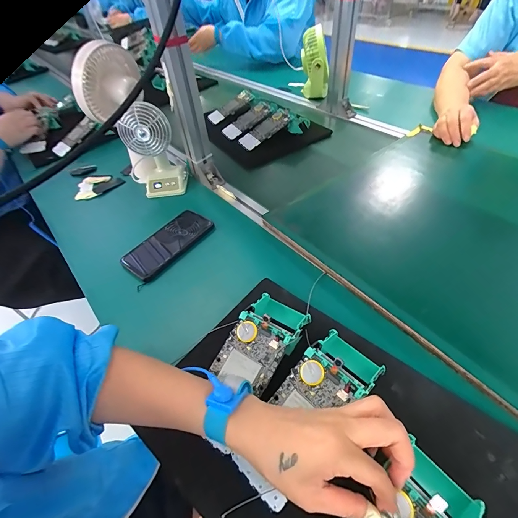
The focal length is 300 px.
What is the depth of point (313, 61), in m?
0.833
